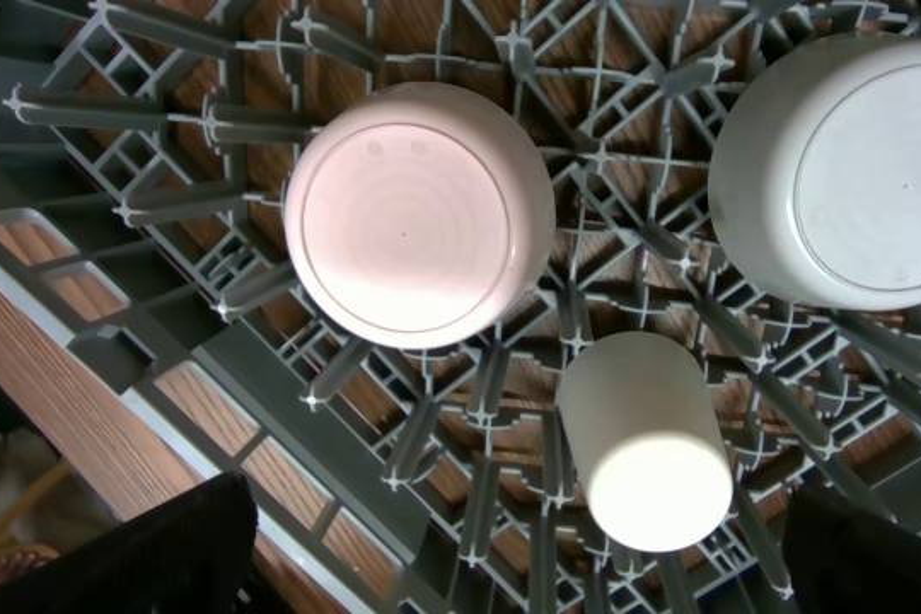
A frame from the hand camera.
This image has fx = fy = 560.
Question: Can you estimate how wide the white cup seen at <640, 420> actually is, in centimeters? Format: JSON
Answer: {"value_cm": 6}

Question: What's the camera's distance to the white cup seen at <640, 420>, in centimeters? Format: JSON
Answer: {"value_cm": 22}

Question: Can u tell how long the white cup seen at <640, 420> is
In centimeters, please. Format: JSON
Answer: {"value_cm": 10}

